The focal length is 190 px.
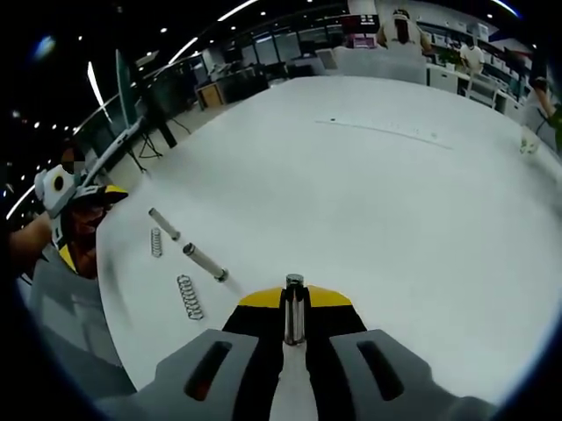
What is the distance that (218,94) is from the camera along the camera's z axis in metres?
4.011

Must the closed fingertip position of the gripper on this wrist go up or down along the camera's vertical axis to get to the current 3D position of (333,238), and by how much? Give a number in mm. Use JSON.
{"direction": "up", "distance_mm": 30}

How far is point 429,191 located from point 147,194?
55.9cm

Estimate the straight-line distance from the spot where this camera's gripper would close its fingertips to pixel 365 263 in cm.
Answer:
7.5

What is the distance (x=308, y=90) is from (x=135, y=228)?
74.3 centimetres

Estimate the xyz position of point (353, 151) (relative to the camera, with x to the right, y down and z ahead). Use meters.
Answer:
(0.106, -0.091, 0.279)

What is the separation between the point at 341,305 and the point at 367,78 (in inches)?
40.69

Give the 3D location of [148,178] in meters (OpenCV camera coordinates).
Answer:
(-0.412, -0.085, 0.434)

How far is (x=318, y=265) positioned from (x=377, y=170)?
160 mm

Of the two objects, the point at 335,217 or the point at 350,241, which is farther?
the point at 335,217

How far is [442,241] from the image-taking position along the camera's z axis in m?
0.142

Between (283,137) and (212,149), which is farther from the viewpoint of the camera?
(212,149)

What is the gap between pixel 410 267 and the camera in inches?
5.45

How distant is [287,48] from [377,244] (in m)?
5.254

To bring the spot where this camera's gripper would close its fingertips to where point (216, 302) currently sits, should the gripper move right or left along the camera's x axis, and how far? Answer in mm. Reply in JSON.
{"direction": "left", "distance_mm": 76}

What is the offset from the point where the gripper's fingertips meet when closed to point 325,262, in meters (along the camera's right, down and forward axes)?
(0.031, -0.010, 0.041)

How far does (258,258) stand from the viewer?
0.186 m

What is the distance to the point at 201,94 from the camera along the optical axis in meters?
3.931

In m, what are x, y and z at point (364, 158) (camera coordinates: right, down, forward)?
(0.118, -0.075, 0.260)

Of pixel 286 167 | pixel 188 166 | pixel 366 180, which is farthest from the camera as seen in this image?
pixel 188 166

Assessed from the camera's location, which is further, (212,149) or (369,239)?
(212,149)

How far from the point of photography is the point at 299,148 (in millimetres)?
318

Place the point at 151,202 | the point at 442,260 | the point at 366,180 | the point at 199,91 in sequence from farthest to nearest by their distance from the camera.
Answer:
the point at 199,91
the point at 151,202
the point at 366,180
the point at 442,260

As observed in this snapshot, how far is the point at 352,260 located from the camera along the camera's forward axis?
16.0 centimetres

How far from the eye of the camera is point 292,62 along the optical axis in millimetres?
3482

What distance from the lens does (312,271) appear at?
16.3cm

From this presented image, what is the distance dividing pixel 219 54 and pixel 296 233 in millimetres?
5833
